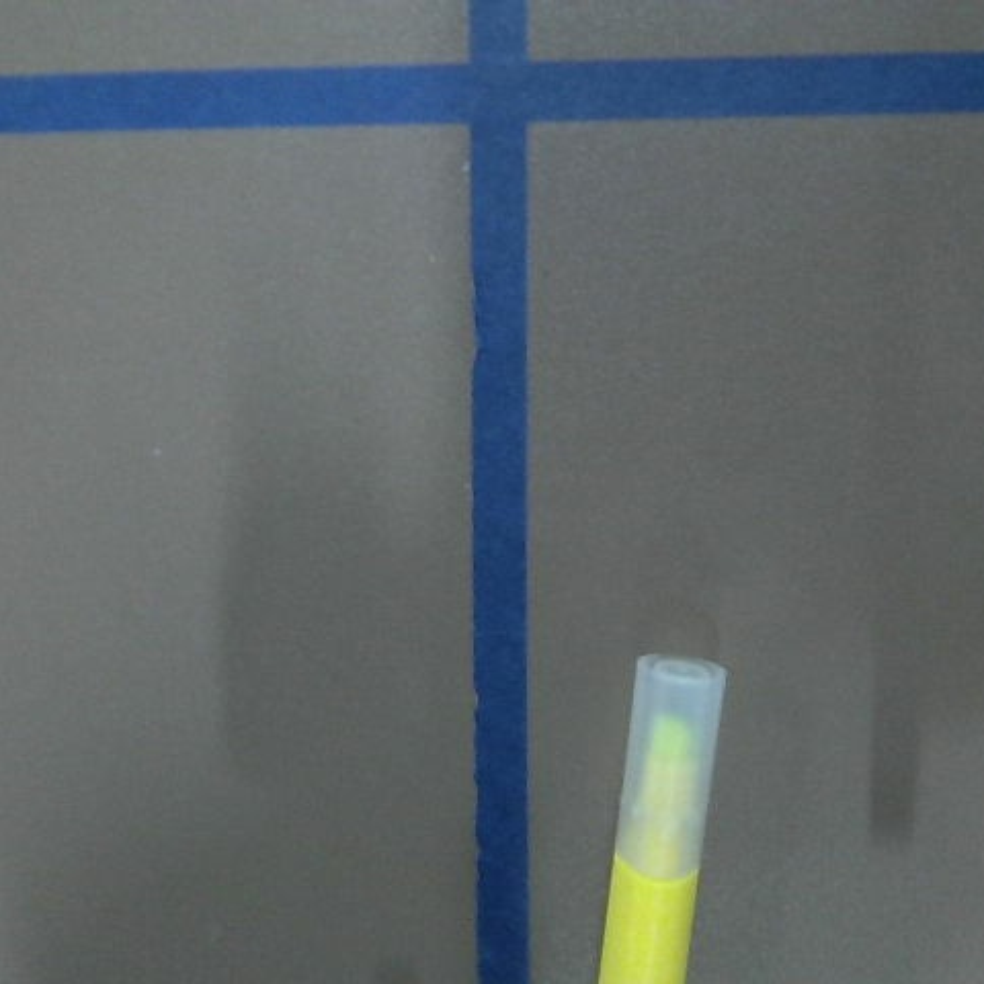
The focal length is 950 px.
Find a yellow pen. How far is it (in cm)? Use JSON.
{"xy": [675, 691], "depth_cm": 16.7}
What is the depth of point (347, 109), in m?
0.167
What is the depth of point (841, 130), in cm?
16.4
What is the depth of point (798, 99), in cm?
16.4
